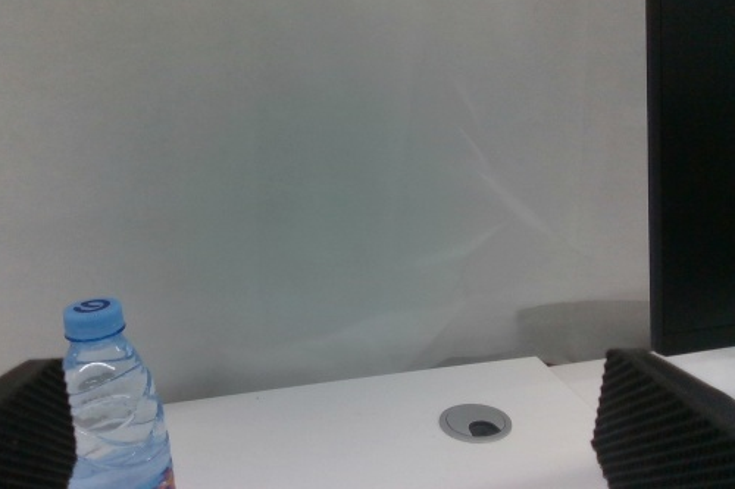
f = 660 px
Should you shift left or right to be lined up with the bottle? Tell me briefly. Compared with the jaws, the bottle is off to the left.
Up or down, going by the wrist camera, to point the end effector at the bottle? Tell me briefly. Seen from the hand camera, aiming at the bottle calls for a shift down.
